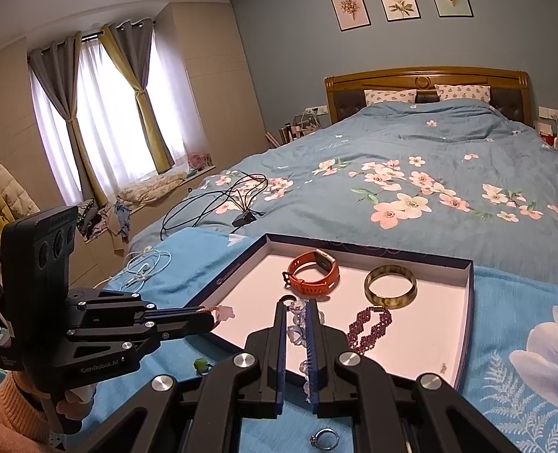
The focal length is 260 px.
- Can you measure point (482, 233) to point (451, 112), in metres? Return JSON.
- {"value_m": 1.43}
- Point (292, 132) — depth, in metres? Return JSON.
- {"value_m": 2.47}
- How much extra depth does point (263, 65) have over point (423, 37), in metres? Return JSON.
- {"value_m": 1.07}
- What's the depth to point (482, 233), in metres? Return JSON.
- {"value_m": 0.40}
